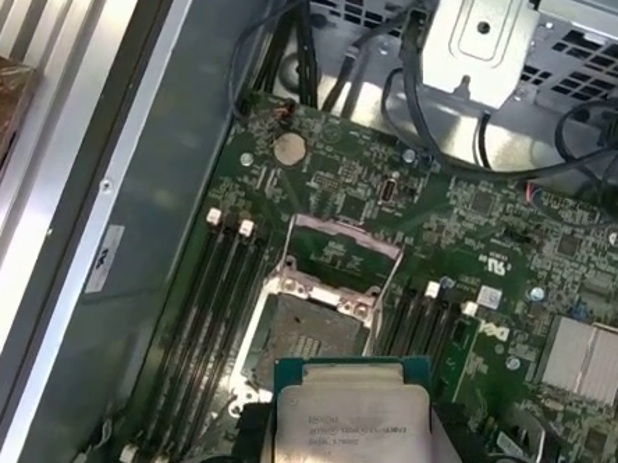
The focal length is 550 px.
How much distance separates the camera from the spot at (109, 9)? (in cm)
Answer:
38 cm
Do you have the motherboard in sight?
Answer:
Yes
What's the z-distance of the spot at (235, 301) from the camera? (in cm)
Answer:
34 cm
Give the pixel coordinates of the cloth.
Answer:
Not in the image
